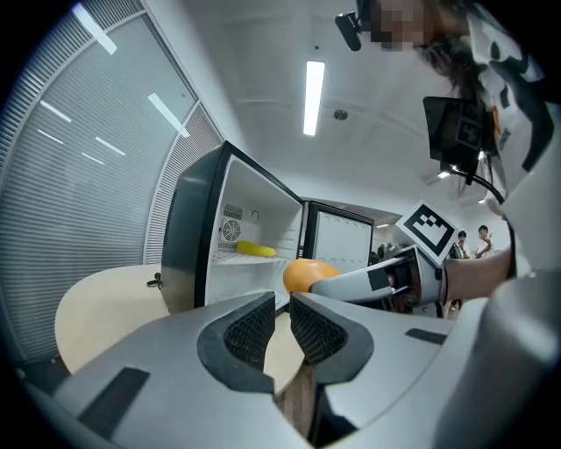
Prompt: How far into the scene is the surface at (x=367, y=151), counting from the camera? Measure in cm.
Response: Roughly 269.1 centimeters.

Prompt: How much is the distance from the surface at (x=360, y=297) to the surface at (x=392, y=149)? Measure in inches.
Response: About 154.6 inches, straight-line.

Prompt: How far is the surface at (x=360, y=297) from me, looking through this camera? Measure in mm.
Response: The surface at (x=360, y=297) sits about 100 millimeters away.

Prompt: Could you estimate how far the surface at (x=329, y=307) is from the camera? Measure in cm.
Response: About 7.4 centimeters from the camera.

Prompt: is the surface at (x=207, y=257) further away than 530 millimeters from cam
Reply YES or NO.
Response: NO.

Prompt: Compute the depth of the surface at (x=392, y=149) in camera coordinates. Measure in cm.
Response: Its depth is about 236.9 centimeters.

